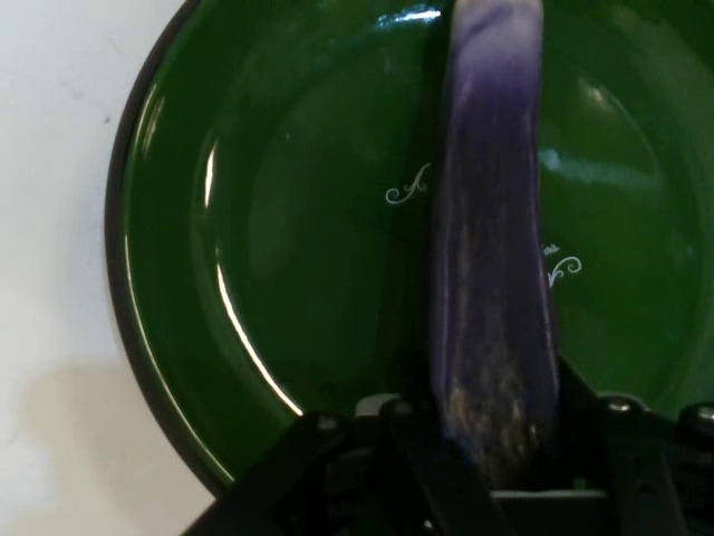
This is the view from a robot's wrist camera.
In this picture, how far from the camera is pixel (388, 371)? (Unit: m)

0.219 m

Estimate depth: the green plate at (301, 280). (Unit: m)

0.222 m

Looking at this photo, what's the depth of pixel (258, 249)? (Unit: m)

0.223 m

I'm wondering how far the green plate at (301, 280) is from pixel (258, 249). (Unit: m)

0.018 m

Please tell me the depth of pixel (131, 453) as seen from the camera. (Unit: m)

0.212 m

